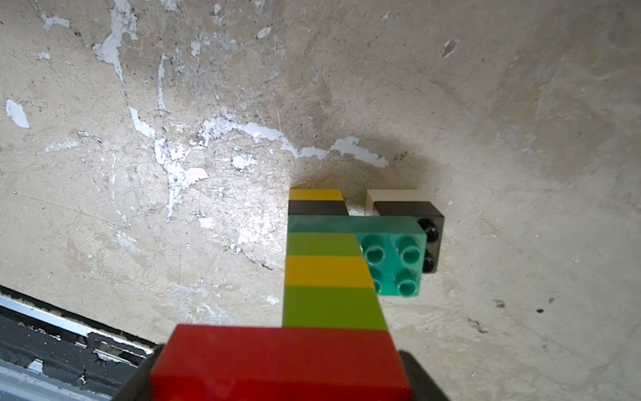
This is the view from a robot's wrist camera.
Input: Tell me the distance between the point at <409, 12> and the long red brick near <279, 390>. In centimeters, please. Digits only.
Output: 17.6
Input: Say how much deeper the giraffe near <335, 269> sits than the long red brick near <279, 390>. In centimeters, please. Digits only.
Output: 5.2
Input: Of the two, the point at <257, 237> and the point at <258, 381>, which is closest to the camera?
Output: point at <258, 381>
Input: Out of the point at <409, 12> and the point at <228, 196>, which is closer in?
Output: point at <409, 12>
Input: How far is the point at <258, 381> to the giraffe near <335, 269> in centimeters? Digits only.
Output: 5.8
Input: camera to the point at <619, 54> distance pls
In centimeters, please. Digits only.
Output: 19.4
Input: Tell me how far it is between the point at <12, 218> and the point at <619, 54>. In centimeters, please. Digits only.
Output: 37.6
